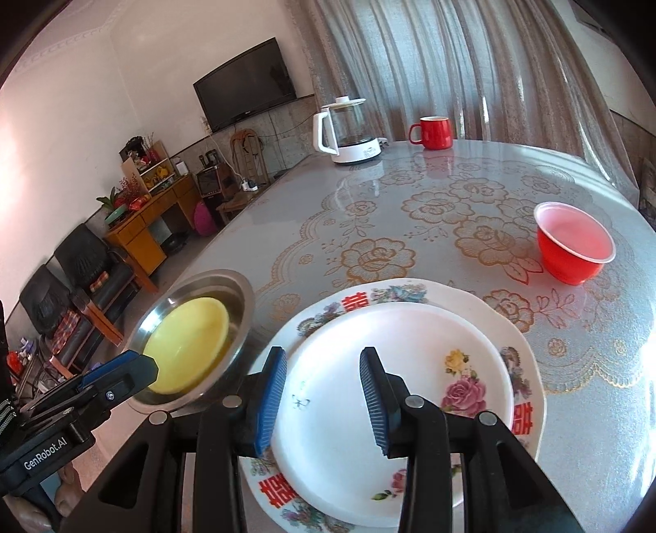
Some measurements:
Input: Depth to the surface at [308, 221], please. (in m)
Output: 0.412
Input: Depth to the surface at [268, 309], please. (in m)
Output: 0.280
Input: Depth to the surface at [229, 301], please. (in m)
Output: 0.250
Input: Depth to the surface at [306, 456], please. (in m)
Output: 0.131
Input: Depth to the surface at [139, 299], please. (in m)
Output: 2.182
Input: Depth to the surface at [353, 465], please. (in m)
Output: 0.127
